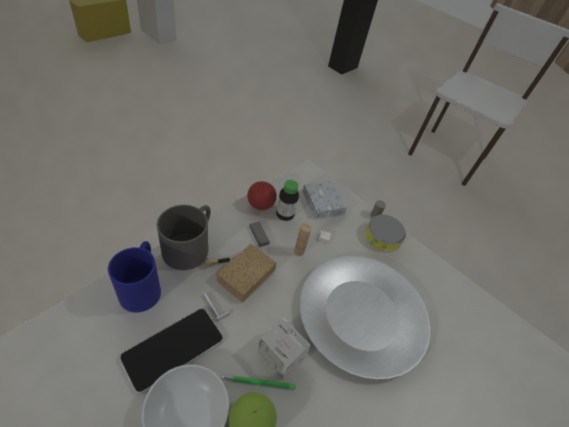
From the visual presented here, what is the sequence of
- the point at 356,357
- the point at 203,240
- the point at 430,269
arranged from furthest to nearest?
1. the point at 430,269
2. the point at 203,240
3. the point at 356,357

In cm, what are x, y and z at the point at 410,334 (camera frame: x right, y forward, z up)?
(23.2, 69.5, -22.2)

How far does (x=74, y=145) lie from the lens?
2.087 metres

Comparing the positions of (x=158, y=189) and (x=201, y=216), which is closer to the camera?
(x=201, y=216)

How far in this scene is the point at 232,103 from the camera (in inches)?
101.37

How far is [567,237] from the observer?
2163 millimetres

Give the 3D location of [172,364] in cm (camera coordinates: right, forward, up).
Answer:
(-18.0, 60.2, -24.1)

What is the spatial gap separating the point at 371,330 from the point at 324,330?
90 millimetres

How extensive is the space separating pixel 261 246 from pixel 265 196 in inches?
4.36

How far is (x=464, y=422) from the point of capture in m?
0.615

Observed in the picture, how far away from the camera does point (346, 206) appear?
86.8 centimetres

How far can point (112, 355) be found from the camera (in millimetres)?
606

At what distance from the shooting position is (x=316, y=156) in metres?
2.326

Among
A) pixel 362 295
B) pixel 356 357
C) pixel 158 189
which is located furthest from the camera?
pixel 158 189

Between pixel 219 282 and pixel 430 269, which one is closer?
pixel 219 282

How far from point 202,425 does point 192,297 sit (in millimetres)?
215

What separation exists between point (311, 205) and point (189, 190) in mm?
1251

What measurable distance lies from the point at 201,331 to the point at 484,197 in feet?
7.076

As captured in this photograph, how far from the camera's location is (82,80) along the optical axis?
2505 millimetres

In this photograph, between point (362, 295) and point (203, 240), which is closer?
point (203, 240)

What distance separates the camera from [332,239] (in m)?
0.832

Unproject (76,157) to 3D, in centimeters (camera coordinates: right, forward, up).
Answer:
(-112.4, 203.0, 30.4)

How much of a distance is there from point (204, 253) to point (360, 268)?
1.043 feet
